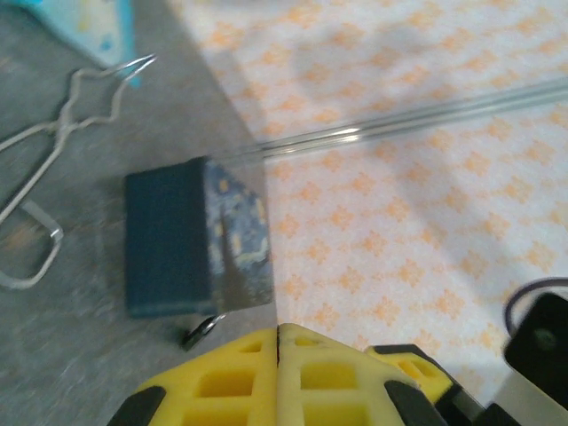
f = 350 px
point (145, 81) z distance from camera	35.7 centimetres.
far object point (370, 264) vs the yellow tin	Yellow tin not visible.
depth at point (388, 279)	73.4 centimetres.
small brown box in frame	False.
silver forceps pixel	(67, 114)
